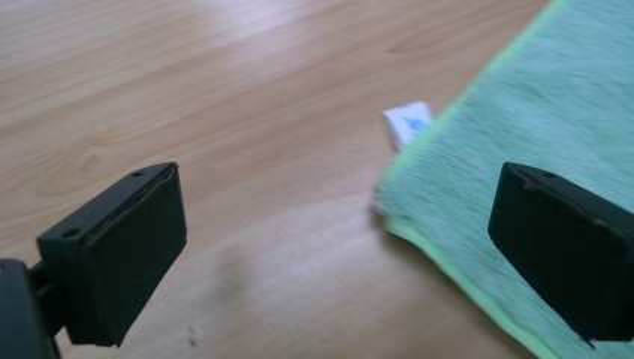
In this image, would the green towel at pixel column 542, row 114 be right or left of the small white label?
right
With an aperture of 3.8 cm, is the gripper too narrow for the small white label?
no
